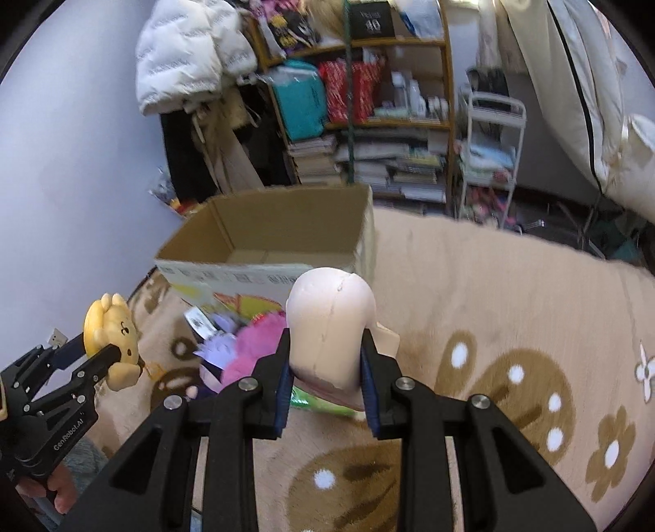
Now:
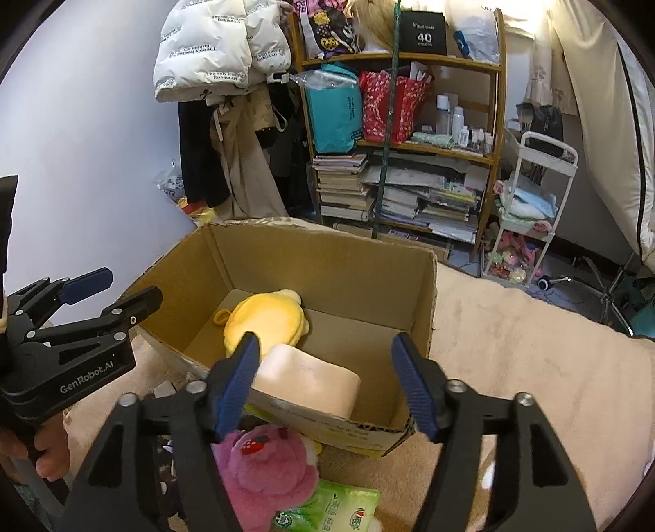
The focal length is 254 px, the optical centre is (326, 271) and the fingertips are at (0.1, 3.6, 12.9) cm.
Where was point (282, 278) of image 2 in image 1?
[270, 233]
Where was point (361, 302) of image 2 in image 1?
[329, 237]
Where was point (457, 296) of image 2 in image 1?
[408, 227]
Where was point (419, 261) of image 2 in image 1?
[359, 195]
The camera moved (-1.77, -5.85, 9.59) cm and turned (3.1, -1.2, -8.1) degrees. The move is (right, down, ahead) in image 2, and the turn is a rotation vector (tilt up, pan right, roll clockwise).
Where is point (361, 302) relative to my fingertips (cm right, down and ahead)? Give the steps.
Same point in image 1: (329, 237)
Lens distortion: small
With the camera's turn undone = (329, 237) rotated by (-3.1, 1.2, 8.1) degrees = (338, 252)
Shift in y = 252 - 302 = -50 px
Pixels from centre = 252 - 271 = -19 px
Depth = (focal length * move down - pixels from centre * move ahead) / shift = (254 * (-5.85) - (-19) * 9.59) / (-50) = (-1485.9 - (-182.21)) / (-50) = -1303.69 / (-50) = 26.1 cm
Right of the camera = (x - centre x) * depth / focal length = (361 - 326) * 26.1 / 254 = 3.6 cm
Down from the camera = (y - centre y) * depth / focal length = (302 - 271) * 26.1 / 254 = 3.2 cm
Offset = (right, down, depth) - fingertips = (3.6, 3.2, 26.1) - (0.1, 3.6, 12.9) = (3.5, -0.4, 13.2) cm
Between the fingers? no
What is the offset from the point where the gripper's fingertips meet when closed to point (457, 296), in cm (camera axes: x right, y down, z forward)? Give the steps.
Same point in image 1: (408, 227)
Lens distortion: too large to triangulate
Depth ≈ 28.7 cm
Right of the camera ≈ 16.5 cm
Down from the camera ≈ 3.1 cm
Offset = (right, down, depth) - fingertips = (16.5, 3.1, 28.7) - (0.1, 3.6, 12.9) = (16.4, -0.5, 15.8) cm
Between the fingers? no
